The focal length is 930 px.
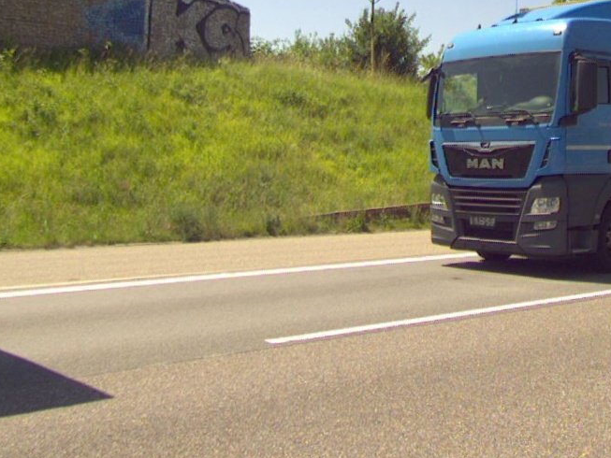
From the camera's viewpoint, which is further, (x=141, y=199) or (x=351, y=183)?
(x=351, y=183)

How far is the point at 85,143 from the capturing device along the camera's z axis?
72.6 feet

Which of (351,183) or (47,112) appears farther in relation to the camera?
(351,183)

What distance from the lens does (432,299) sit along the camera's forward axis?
10.1 m

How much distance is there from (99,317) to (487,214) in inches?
241

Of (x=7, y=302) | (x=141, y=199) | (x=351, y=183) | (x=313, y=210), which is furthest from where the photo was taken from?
(x=351, y=183)

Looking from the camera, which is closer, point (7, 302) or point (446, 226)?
point (7, 302)

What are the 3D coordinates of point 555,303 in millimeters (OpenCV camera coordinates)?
(2625, 746, 9805)

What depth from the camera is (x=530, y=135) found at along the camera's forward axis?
12.3m

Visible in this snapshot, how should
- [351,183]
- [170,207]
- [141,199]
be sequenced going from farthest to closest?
[351,183] > [141,199] > [170,207]

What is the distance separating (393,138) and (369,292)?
16989 millimetres

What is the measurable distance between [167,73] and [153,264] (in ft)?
46.4

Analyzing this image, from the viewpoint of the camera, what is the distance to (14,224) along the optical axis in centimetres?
1615

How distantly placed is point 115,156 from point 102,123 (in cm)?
137

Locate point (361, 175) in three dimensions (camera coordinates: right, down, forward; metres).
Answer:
(1.52, -1.43, 25.26)

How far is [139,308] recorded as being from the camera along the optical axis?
953 centimetres

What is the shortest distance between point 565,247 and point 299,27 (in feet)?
105

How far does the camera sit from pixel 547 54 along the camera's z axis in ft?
40.4

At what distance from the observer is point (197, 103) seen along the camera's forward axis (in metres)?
25.8

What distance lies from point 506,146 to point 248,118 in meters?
13.9

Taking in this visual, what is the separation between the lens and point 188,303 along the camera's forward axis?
32.5 ft

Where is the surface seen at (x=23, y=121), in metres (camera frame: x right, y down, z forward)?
(-6.73, -2.49, 22.24)

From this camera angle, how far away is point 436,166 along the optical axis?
535 inches
